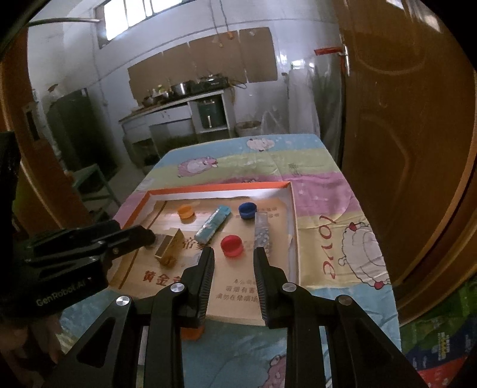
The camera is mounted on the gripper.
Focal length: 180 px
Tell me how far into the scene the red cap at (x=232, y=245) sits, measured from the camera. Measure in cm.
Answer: 25.0 cm
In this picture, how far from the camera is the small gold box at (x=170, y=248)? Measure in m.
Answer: 0.265 m
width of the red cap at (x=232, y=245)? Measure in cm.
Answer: 3.1 cm
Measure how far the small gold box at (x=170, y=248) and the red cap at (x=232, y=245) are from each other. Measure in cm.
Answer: 9.7 cm
